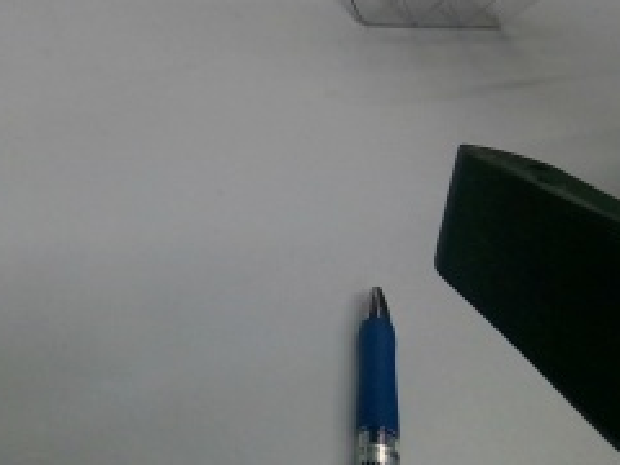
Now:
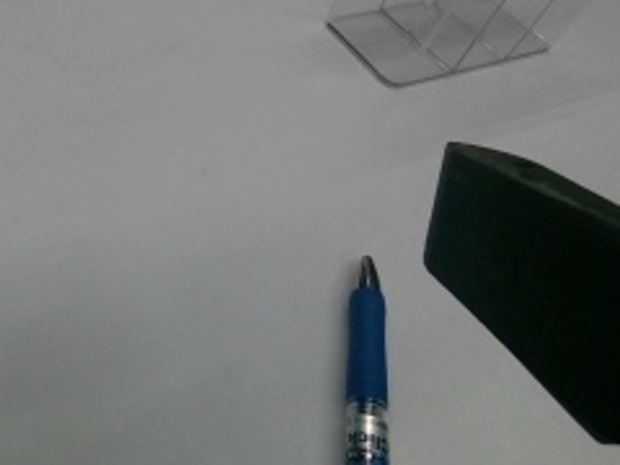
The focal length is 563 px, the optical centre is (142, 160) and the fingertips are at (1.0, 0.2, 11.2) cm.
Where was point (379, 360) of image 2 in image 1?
[390, 390]
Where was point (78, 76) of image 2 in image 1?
[94, 86]
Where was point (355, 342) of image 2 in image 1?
[365, 372]
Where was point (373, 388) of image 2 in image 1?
[384, 417]
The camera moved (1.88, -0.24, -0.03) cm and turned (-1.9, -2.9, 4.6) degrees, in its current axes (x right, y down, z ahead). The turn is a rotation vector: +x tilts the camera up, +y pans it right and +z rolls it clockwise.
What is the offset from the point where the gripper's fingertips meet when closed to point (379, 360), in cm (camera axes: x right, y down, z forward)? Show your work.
Match in image 1: (390, 390)
Lens distortion: small
Without the rotation = (390, 390) rotated by (1.9, 2.9, -4.6) degrees = (439, 352)
Parallax in x = 439 - 379 = 60 px
Pixels from centre = 439 - 142 = 297 px
Depth = (focal length * move right - pixels from centre * move ahead) / parallax = (563 * 1.88 - 297 * (-0.03)) / 60 = (1058.44 - (-8.91)) / 60 = 1067.35 / 60 = 17.8 cm
Right of the camera = (x - centre x) * depth / focal length = (379 - 142) * 17.8 / 563 = 7.5 cm
Down from the camera = (y - centre y) * depth / focal length = (360 - 160) * 17.8 / 563 = 6.3 cm
Offset = (right, down, depth) - fingertips = (7.5, 6.3, 17.8) - (1.0, 0.2, 11.2) = (6.5, 6.1, 6.6) cm
Between the fingers? no
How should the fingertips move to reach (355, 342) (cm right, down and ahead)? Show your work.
Match in image 1: (365, 372)
Lens distortion: small
Without the rotation = (365, 372) rotated by (1.9, 2.9, -4.6) degrees = (412, 336)
Parallax in x = 412 - 355 = 57 px
Pixels from centre = 412 - 142 = 270 px
Depth = (focal length * move right - pixels from centre * move ahead) / parallax = (563 * 1.88 - 270 * (-0.03)) / 57 = (1058.44 - (-8.1)) / 57 = 1066.54 / 57 = 18.7 cm
Right of the camera = (x - centre x) * depth / focal length = (355 - 142) * 18.7 / 563 = 7.1 cm
Down from the camera = (y - centre y) * depth / focal length = (342 - 160) * 18.7 / 563 = 6.0 cm
Offset = (right, down, depth) - fingertips = (7.1, 6.0, 18.7) - (1.0, 0.2, 11.2) = (6.1, 5.8, 7.5) cm
Between the fingers? no
